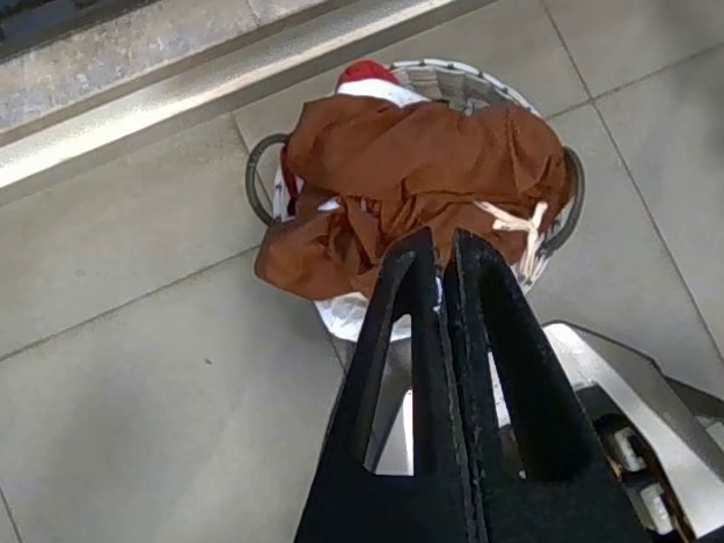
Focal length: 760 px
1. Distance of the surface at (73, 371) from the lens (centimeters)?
About 132.0cm
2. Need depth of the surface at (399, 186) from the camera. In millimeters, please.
About 891mm
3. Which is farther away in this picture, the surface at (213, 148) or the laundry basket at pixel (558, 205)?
The surface at (213, 148)
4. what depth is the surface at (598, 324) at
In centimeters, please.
About 132.9cm
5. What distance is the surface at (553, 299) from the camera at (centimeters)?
About 132.9cm
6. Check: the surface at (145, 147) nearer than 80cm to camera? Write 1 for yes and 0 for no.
0
